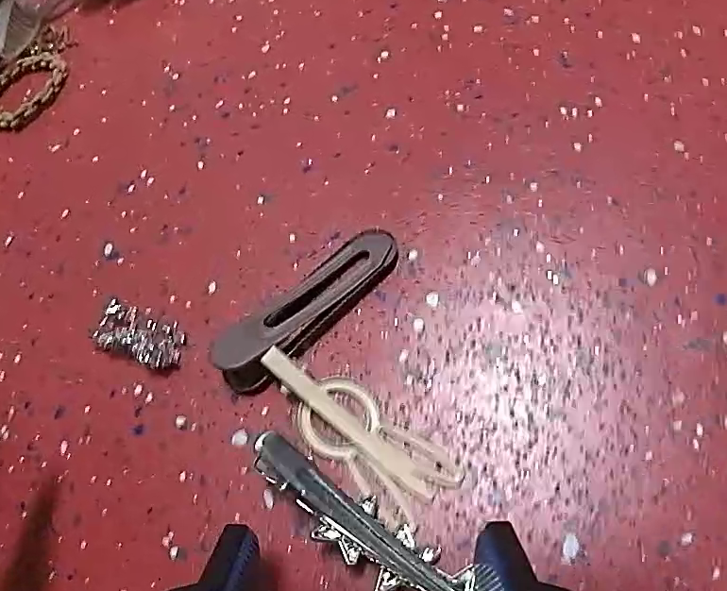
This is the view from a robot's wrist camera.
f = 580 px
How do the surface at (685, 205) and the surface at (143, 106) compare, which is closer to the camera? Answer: Going with the surface at (685, 205).
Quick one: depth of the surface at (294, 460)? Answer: The camera is 13.4 cm from the surface at (294, 460).
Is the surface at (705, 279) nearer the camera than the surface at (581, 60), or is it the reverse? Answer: That's the surface at (705, 279).
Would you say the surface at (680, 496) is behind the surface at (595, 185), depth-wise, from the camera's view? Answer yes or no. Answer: no
